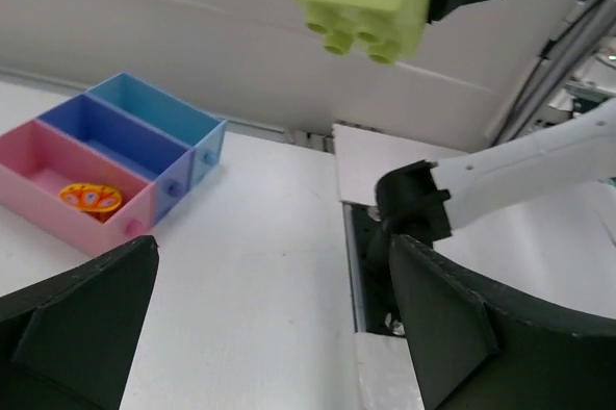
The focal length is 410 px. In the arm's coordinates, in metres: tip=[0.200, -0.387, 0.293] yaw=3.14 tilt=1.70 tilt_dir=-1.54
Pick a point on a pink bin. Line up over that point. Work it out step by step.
Pink bin: pixel (31, 161)
Going straight down, the gripper lands: below the picture
Offset right in the picture ≈ -0.245 m
Offset up in the picture ≈ 0.280 m
Picture right, in the arm's axes = (cos(yaw), sin(yaw)) = (cos(3.14), sin(3.14)) = (-1.000, 0.002)
Picture up, in the arm's axes = (-sin(yaw), cos(yaw)) = (-0.002, -1.000)
Move = offset right · picture right + offset up · picture up = -0.245 · (-1.000, 0.002) + 0.280 · (-0.002, -1.000) = (0.244, -0.280) m
New position = tip + move = (0.200, -0.387) + (0.244, -0.280) = (0.444, -0.667) m
Length of the move = √(0.244² + (-0.280)²) = 0.371 m
Already lined up (within 0.02 m)? 0.371 ≥ 0.02, so no
